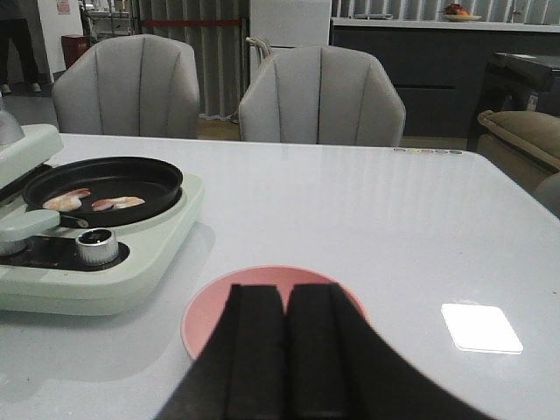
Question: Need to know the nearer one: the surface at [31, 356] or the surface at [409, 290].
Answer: the surface at [31, 356]

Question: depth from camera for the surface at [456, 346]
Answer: ~37.8 cm

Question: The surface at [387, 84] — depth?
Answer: ~121.0 cm

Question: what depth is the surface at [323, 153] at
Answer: ~83.1 cm

